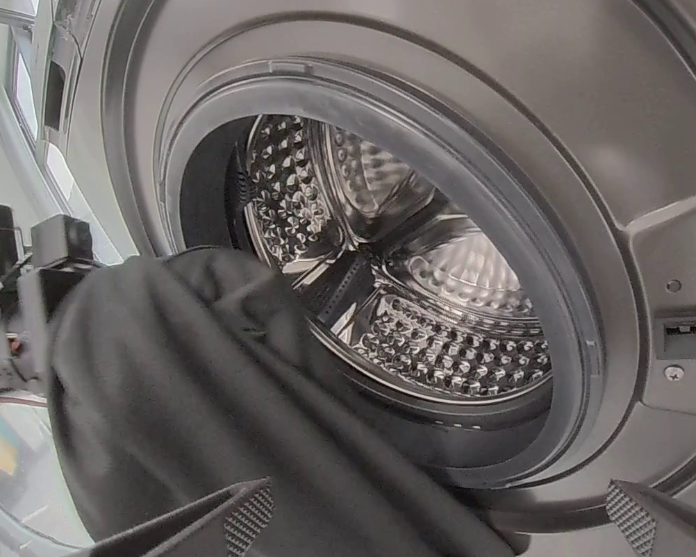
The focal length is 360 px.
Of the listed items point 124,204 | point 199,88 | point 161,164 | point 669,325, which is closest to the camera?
point 669,325

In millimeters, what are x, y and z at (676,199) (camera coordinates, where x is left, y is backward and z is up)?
(-92, -75, 25)

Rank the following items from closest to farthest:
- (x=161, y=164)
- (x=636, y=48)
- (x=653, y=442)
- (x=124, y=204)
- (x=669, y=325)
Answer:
(x=636, y=48) < (x=669, y=325) < (x=653, y=442) < (x=161, y=164) < (x=124, y=204)

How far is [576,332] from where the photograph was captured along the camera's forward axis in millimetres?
118

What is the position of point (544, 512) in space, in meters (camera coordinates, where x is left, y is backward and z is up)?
(-0.145, -0.217, -0.183)

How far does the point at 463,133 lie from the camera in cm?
10.6

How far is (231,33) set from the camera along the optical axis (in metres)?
0.14

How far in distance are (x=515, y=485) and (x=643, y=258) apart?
201mm

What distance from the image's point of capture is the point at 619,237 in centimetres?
9.4

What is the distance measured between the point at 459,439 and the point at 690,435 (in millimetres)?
201

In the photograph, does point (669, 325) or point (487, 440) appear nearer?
point (669, 325)

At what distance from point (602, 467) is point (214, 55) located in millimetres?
297

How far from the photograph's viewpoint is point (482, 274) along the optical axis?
0.47 meters

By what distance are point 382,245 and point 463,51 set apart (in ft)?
1.53

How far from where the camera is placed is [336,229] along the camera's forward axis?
0.57 meters

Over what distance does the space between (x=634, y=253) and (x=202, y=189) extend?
0.863ft

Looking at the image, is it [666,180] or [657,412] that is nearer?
[666,180]

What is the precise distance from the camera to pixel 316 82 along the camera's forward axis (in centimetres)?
12.5

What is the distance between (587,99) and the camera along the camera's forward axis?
79 mm

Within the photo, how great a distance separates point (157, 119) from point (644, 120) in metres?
0.25

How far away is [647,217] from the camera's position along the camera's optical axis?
8.4 cm

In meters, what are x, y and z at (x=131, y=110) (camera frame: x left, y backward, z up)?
(0.150, -0.223, 0.113)

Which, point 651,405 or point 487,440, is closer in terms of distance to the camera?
point 651,405
